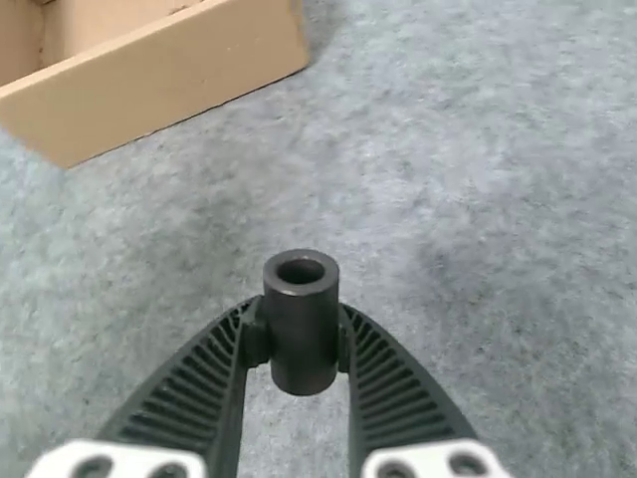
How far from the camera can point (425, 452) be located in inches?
3.00

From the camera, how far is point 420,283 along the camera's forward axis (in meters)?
0.231

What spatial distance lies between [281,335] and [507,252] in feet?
0.506

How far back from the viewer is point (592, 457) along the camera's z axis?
0.188 metres

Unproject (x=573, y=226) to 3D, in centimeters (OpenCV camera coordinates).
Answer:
(13.1, -0.3, 22.9)

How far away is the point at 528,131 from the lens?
0.834 feet

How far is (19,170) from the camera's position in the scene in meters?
0.309

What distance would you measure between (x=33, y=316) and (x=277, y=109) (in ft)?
0.628

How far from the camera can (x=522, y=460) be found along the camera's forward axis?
0.634 ft

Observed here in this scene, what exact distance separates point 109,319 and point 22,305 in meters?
0.059

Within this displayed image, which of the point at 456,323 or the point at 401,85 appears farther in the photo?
the point at 401,85

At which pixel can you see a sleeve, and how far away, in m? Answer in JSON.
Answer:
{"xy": [301, 299], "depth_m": 0.111}

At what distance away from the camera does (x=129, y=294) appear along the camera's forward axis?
0.258 meters

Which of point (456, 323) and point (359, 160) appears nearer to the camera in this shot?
point (456, 323)

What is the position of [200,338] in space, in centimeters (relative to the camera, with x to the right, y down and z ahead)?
(-2.7, 2.5, 10.9)

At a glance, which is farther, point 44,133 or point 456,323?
point 44,133

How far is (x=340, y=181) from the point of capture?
263 millimetres

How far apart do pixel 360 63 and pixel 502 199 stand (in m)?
0.128
